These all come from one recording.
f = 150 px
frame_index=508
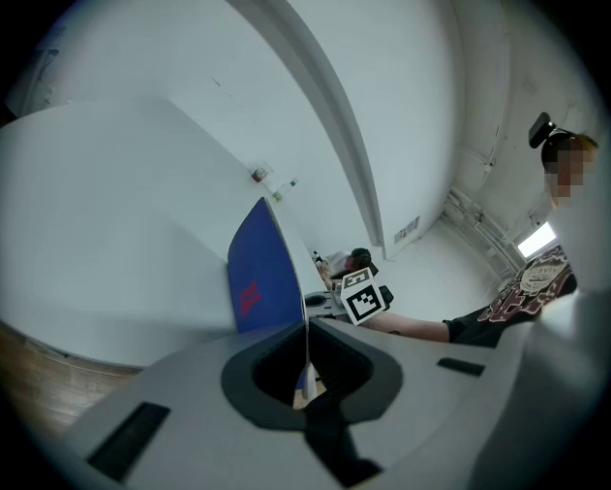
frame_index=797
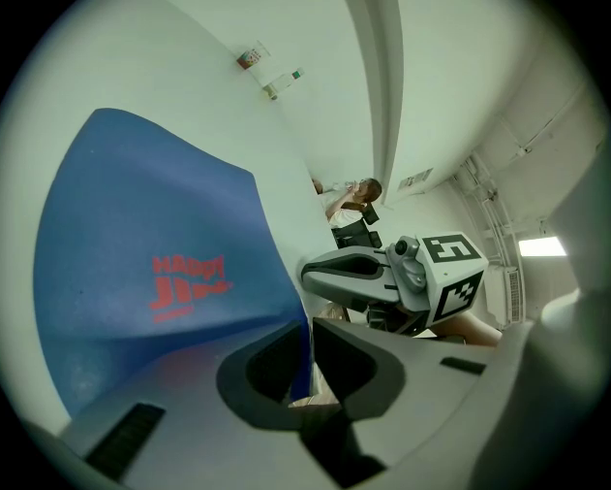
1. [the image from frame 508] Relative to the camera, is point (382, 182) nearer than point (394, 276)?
Yes.
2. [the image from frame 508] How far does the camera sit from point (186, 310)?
0.14 meters.
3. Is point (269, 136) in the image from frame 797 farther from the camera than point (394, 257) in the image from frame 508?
No.
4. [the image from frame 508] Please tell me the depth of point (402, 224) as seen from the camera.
2.03 meters.
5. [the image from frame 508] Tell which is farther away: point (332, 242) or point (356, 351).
Point (332, 242).
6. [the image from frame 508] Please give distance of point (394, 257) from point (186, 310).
3.46 meters.
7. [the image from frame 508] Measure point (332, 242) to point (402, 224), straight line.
1.24 meters.
